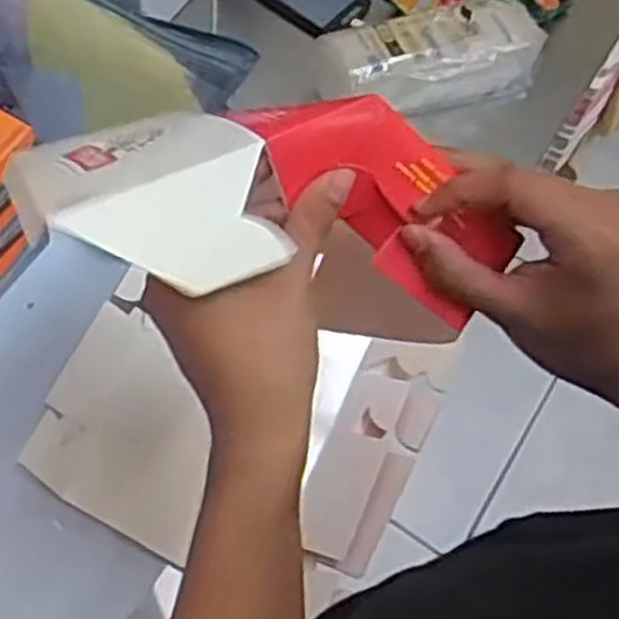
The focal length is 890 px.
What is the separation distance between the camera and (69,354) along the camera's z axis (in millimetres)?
741

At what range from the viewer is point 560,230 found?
0.413 metres

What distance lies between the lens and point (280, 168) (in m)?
0.424

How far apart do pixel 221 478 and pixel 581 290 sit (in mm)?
181

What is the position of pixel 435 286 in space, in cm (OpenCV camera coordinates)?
(5.8, -1.3, 44.9)

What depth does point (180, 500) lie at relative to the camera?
2.432 ft

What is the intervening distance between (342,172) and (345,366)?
0.414m

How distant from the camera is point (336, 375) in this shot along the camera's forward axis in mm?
823

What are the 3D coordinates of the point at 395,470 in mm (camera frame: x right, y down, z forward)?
(64, 128, 768)

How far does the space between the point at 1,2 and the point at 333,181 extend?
0.527 metres

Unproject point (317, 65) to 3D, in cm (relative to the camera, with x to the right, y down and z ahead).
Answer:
(0.6, -25.4, 91.4)

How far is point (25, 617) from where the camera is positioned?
27.97 inches

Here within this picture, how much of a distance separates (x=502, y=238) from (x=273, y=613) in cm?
20.5

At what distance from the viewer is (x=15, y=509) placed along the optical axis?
2.378ft

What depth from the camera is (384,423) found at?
2.603 feet

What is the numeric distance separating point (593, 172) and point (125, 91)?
1.329 meters

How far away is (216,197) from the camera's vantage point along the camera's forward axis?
399 millimetres
